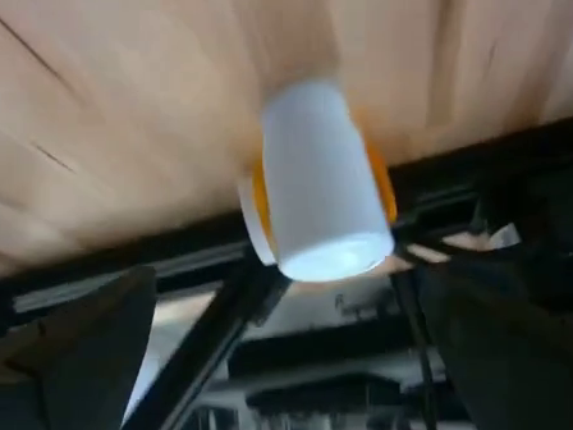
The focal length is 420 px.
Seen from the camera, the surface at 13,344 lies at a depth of 6.2 cm.
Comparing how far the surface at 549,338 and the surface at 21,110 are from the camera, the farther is the surface at 21,110.
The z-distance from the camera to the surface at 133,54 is 16.6 cm.
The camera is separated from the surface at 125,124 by 20.1 cm.
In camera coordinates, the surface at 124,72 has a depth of 17.3 cm.
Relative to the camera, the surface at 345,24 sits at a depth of 16.9 cm.
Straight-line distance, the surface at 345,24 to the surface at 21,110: 14.9 cm.
